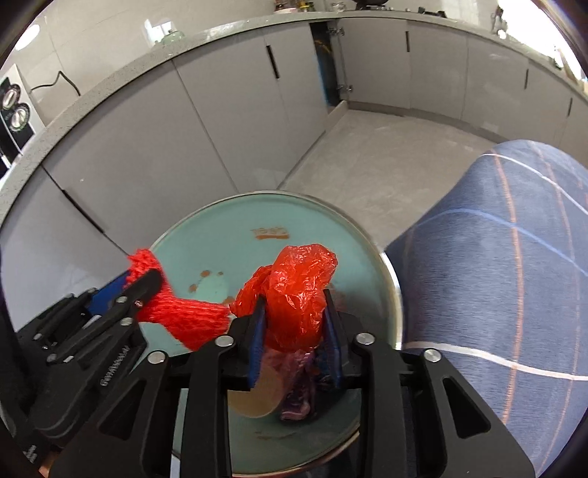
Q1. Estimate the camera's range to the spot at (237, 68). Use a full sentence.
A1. Looking through the camera, the spot at (237, 68) is about 21.8 inches away.

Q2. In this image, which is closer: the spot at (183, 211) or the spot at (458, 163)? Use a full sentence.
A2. Of the spot at (183, 211) and the spot at (458, 163), nearest the camera position is the spot at (183, 211).

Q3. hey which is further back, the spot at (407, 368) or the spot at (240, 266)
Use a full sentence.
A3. Comparing how far the spot at (407, 368) and the spot at (240, 266) are from the camera, the farther is the spot at (240, 266).

